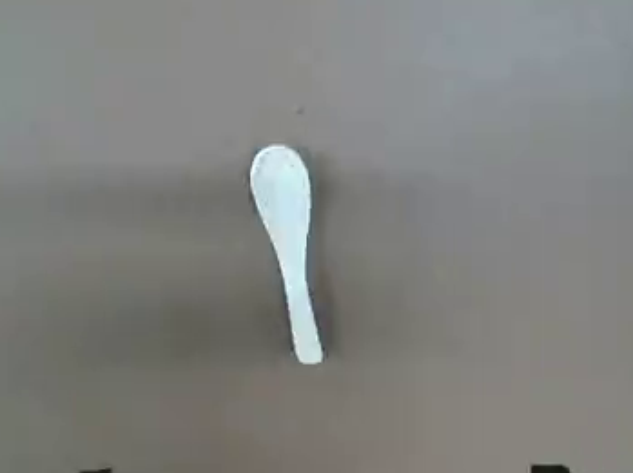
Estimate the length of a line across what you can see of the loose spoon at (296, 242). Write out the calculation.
Real size ≈ 13.0 cm
Edges: (270, 145), (322, 336)
Size in pixels = √((322 − 270)² + (336 − 145)²) = 198 px
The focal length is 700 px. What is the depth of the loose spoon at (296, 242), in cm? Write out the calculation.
Distance = focal length × real size ÷ size in pixels = 700 × 13.0 ÷ 198 = 46.0 cm
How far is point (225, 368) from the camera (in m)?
0.472
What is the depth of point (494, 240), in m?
0.451
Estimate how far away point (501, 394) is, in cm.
46.9
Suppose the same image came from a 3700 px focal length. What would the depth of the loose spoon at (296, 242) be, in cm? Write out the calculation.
Distance = focal length × real size ÷ size in pixels = 3700 × 13.0 ÷ 198 = 242.9 cm
